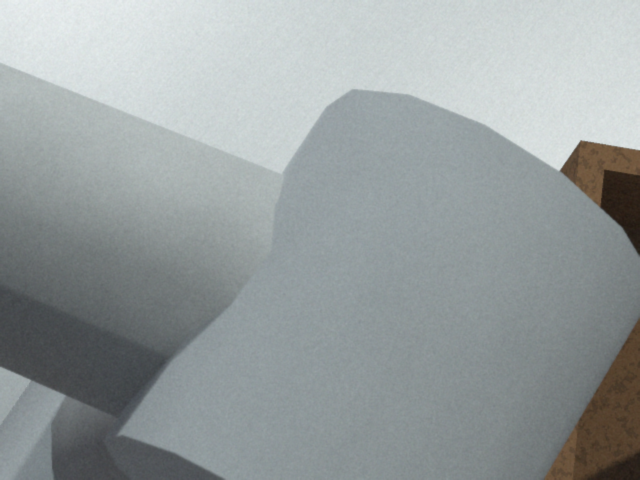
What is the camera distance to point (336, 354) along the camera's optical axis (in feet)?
1.440

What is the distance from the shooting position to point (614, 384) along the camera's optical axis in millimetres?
969

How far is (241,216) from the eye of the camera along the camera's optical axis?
46.7 centimetres

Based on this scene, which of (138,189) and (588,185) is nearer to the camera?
(138,189)

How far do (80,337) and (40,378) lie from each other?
0.076 feet

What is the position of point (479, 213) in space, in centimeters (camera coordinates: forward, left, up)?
(45.1, -3.3, 0.6)

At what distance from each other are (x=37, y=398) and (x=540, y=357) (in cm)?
30.7

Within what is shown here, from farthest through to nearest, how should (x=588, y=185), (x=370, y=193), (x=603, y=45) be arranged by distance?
1. (x=603, y=45)
2. (x=588, y=185)
3. (x=370, y=193)

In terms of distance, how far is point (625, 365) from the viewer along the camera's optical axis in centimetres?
97.2

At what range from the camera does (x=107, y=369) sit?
472mm

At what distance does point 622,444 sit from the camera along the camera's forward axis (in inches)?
37.85

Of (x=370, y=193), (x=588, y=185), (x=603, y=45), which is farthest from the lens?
(x=603, y=45)

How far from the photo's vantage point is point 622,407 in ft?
3.170

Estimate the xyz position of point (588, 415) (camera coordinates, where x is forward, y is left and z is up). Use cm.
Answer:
(96.3, -12.0, -7.8)

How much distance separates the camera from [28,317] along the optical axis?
1.556 ft

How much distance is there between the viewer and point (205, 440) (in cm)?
43.7

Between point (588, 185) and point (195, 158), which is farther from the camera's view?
point (588, 185)

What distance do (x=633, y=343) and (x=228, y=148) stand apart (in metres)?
0.204

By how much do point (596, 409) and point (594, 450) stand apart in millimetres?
19

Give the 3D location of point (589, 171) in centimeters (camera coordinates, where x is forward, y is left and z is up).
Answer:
(91.9, -11.5, 2.9)

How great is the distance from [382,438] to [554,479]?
17.94 inches

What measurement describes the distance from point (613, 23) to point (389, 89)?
114 mm

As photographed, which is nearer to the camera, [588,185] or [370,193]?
[370,193]
